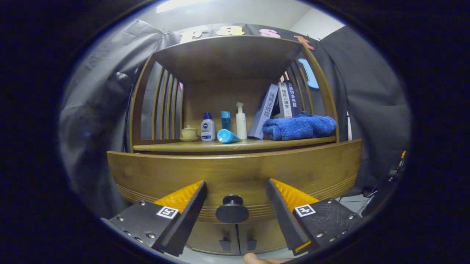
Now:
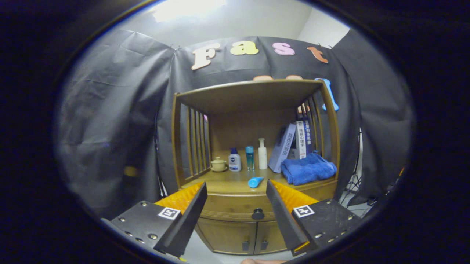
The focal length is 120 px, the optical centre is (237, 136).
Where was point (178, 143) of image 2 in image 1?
[142, 93]
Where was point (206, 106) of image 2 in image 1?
[181, 68]
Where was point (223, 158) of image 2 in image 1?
[195, 127]
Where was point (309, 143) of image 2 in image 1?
[295, 105]
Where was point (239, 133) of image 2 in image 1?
[215, 101]
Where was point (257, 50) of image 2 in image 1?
[242, 32]
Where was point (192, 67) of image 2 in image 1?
[177, 45]
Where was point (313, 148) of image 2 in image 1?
[300, 111]
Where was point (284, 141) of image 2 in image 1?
[265, 102]
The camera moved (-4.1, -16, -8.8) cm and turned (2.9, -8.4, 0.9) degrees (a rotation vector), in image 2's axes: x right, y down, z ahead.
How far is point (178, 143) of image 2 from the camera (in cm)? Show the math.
In image 1: (142, 93)
Lens distortion: too large to triangulate
Estimated depth ≈ 39.7 cm
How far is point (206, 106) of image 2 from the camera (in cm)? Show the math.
In image 1: (181, 68)
Lens distortion: too large to triangulate
Estimated depth ≈ 56.9 cm
